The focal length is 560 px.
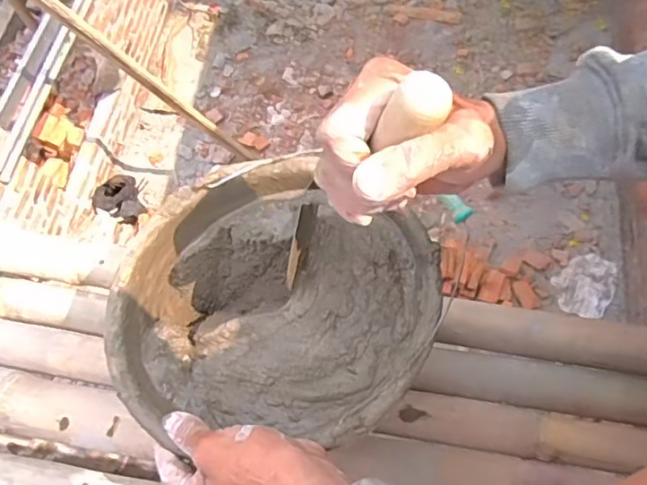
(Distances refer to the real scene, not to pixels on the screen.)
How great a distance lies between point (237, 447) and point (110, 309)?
177 millimetres

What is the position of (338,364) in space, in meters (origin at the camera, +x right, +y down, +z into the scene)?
(0.012, 0.102, 0.469)

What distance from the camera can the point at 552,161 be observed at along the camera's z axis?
341mm

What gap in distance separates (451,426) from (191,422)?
31.5 centimetres

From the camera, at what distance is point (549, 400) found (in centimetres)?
63.8

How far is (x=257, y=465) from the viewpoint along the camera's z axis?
37.6cm

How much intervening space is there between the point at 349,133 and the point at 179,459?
11.40 inches

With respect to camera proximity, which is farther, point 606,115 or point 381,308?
point 381,308

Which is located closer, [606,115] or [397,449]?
[606,115]

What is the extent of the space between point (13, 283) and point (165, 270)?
0.304m

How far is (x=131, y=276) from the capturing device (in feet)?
1.615

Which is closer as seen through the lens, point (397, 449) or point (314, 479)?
point (314, 479)

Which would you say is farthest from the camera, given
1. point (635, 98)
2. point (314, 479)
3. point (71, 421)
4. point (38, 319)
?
point (38, 319)

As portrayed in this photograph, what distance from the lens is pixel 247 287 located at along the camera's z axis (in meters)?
0.596

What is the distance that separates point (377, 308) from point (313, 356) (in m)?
0.069

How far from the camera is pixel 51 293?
28.05 inches

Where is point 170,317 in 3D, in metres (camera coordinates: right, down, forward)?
(-0.151, 0.074, 0.555)

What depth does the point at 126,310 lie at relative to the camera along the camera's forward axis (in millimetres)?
484

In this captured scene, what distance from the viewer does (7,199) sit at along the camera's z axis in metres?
2.592

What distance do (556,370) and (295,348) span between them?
1.145 feet

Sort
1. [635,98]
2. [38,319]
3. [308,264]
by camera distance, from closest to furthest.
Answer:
[635,98] → [308,264] → [38,319]

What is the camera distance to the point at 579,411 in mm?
633

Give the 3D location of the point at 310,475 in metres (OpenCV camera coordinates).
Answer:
(-0.009, 0.155, 0.372)
